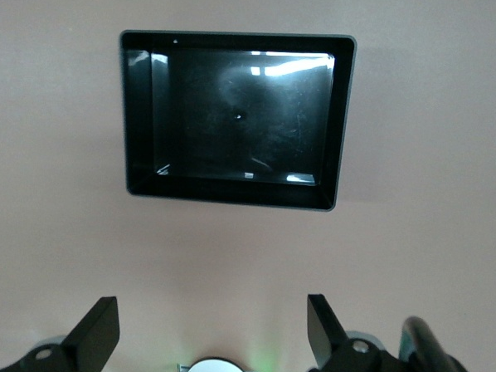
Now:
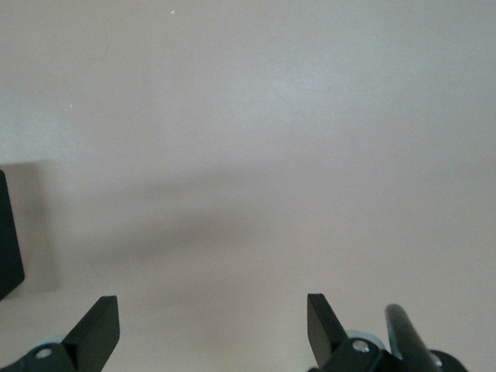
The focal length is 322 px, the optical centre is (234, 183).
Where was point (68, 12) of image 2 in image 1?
out of view
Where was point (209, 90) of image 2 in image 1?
hidden
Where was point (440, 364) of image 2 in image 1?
on the gripper
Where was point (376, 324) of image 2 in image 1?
[340, 301]
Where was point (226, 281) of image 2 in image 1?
[200, 232]
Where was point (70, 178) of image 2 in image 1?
[65, 103]
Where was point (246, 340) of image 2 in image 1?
[212, 290]
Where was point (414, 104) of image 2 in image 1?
[429, 85]
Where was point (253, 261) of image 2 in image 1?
[230, 217]
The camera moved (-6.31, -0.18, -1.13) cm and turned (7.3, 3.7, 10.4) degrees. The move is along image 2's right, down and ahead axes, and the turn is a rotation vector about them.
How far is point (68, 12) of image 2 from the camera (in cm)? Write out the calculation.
Same point in image 1: out of view, so can't triangulate
Depth by eye ≈ 54.5 cm
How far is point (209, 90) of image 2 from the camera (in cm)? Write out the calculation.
Same point in image 1: hidden, so can't triangulate
Depth by eye ≈ 55.7 cm
